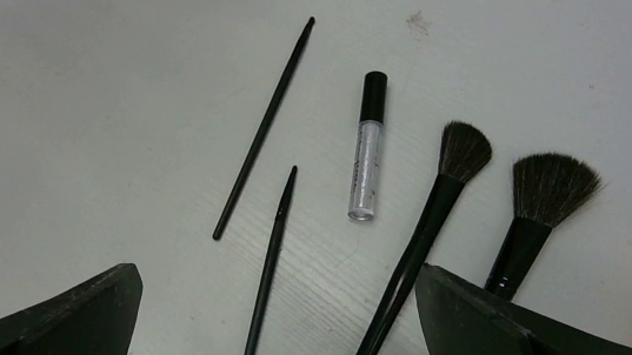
Input: If the camera were rotated 180 degrees about its viewing axis, would the black cap at 374,91 appear to the left of the gripper?
Output: Yes
Input: As the wrist camera sees it, which direction, right or left, brings the gripper toward contact with the black cap at 374,91?
Output: Right
